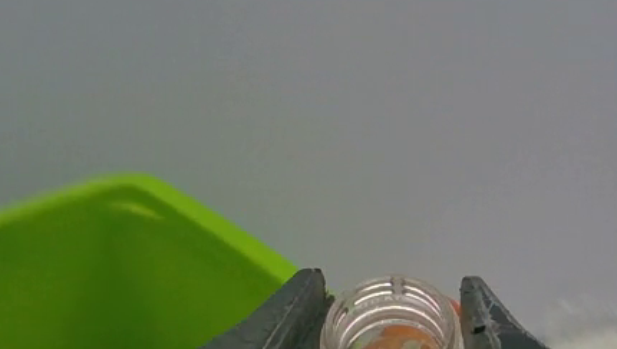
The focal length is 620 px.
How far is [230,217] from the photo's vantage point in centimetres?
68.4

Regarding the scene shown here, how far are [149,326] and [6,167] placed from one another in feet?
0.66

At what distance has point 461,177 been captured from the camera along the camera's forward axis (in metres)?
0.71

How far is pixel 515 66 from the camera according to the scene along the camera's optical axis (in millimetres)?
655

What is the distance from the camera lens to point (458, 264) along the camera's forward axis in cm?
77.7

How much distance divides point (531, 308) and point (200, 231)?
1.850 feet

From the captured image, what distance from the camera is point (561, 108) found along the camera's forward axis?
69.2 centimetres

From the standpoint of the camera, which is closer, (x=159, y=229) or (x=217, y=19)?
(x=159, y=229)

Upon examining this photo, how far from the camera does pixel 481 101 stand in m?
0.67

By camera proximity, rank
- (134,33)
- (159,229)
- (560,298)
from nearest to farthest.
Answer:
(159,229), (134,33), (560,298)

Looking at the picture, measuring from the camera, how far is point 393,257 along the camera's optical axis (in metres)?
0.75

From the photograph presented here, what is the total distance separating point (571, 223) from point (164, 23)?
55.0 cm

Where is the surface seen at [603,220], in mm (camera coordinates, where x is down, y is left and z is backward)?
(61, -399, -788)

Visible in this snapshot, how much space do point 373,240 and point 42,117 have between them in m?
0.36

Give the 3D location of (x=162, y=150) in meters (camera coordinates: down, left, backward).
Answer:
(-0.022, 0.137, -0.637)

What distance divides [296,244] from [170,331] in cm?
20.6

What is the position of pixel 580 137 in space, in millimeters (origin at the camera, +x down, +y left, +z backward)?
(-47, -330, -716)

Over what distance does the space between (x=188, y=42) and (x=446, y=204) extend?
0.34 meters

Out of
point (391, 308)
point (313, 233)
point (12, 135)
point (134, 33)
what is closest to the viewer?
point (391, 308)

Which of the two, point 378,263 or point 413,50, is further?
point 378,263

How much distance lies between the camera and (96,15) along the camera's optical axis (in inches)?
21.69

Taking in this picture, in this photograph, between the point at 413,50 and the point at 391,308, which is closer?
the point at 391,308

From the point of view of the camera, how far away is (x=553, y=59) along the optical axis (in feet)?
2.16
